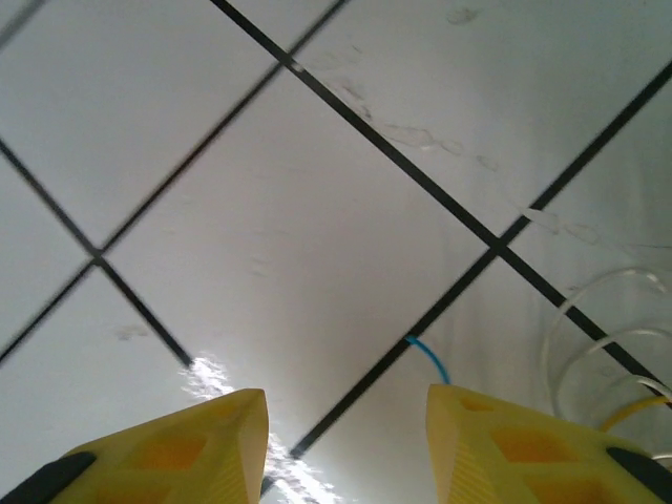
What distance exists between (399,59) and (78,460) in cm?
14.3

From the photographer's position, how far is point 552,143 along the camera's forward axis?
13.3 cm

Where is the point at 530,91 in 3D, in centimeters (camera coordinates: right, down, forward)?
(6.5, -5.4, 13.6)

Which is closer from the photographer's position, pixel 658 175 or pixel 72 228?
pixel 658 175

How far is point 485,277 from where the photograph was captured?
13.2cm

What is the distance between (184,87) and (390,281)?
105 millimetres

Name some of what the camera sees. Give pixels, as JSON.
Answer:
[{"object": "cables", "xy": [599, 347]}]

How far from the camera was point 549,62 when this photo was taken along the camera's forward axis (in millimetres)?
136

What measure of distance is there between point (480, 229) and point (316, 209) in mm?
54

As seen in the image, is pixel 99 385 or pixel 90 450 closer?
pixel 90 450

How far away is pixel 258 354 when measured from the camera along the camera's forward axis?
139mm

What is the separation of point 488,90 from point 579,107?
0.029m

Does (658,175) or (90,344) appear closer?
(658,175)

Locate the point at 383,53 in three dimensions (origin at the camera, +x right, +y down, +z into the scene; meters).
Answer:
(0.017, -0.072, 0.145)

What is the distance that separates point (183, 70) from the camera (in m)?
0.156

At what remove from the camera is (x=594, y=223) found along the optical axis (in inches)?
5.06

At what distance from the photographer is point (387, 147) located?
0.141 meters

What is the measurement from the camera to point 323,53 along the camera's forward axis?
148 mm
